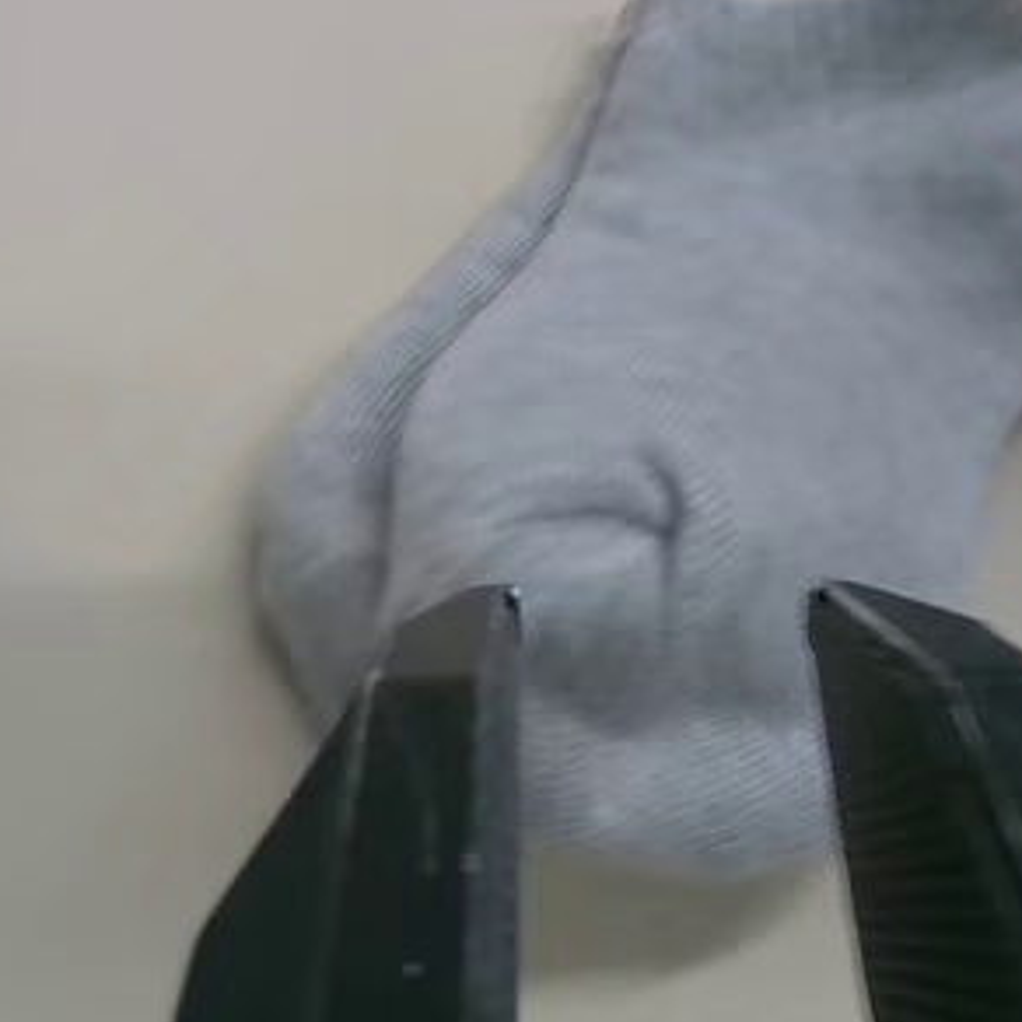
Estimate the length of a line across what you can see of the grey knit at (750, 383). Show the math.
True size ~ 7.8 cm
Edge pixels: (470, 239), (981, 502)
Apparent size = sqrt((981 - 470)**2 + (502 - 239)**2) = 575 px
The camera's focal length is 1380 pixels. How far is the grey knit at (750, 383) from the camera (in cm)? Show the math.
Distance = focal length * true size / apparent size = 1380 * 7.8 / 575 = 18.7 cm
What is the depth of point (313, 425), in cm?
15.9
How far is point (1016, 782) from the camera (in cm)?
6.8
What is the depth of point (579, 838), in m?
0.133
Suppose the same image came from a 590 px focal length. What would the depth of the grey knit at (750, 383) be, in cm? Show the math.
Distance = focal length * true size / apparent size = 590 * 7.8 / 575 = 8.0 cm
